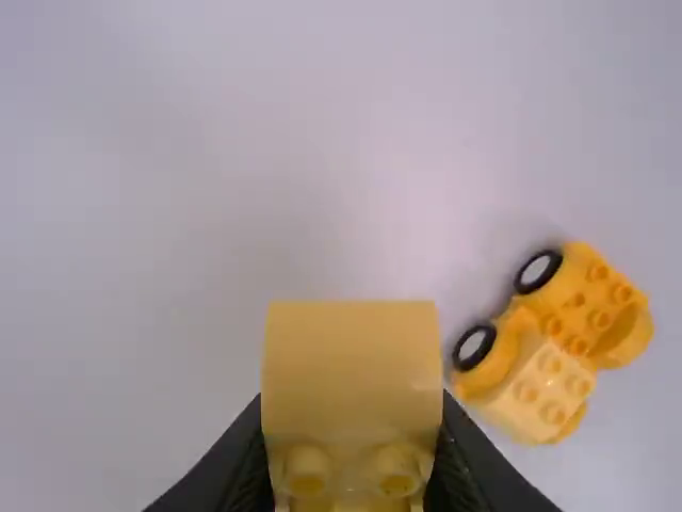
To center the gripper's aim on the yellow block at x=352, y=368, which vertical direction in the camera picture? Return JSON. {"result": "up"}
